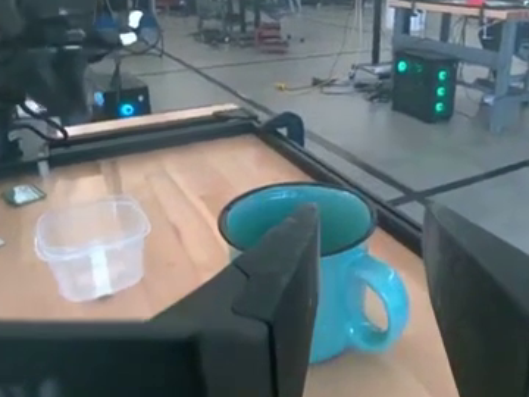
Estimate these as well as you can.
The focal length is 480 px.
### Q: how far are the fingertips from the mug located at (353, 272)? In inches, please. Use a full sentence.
Distance from the claw tips to the mug located at (353, 272) is estimated at 8.4 inches.

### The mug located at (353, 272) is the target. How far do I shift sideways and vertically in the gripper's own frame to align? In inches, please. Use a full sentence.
The gripper should go 0.3 inches to the right and 5.0 inches down.

